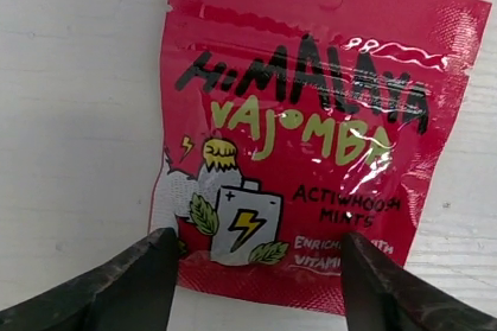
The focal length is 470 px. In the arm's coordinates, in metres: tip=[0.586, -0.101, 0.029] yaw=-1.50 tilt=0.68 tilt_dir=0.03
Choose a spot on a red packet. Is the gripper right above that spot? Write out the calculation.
Red packet: at (318, 113)
Going straight down, the gripper lands at: (257, 241)
Error right in the picture ≈ 0.016 m
Error up in the picture ≈ 0.041 m
Picture right, in the arm's axes = (cos(yaw), sin(yaw)) = (cos(-1.50), sin(-1.50)) = (0.071, -0.997)
Picture up, in the arm's axes = (-sin(yaw), cos(yaw)) = (0.997, 0.071)
Move = error right × picture right + error up × picture up = 0.016 × (0.071, -0.997) + 0.041 × (0.997, 0.071) = (0.042, -0.013) m
New position = tip + move = (0.586, -0.101) + (0.042, -0.013) = (0.628, -0.114) m
Length of the move = √(0.042² + (-0.013)²) = 0.044 m
Lined up (within 0.02 m)? 0.044 ≥ 0.02, so no
